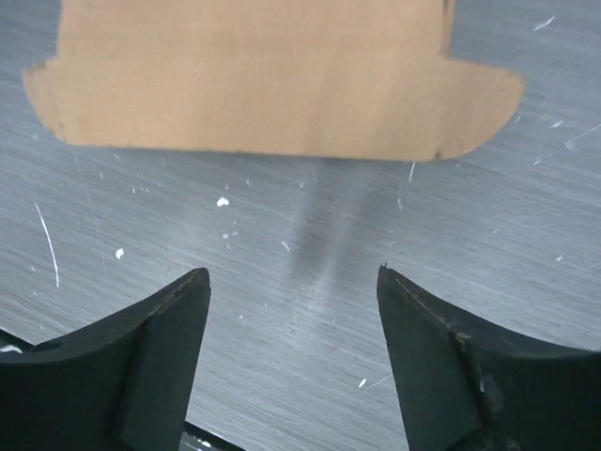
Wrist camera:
am I lined up on the cardboard at x=351, y=79 to within 2.3 cm
(Y/N)
Answer: N.
find the forward offset of the cardboard at x=351, y=79 from the fingertips along the tool axis
A rough figure will do.
Answer: About 12 cm.
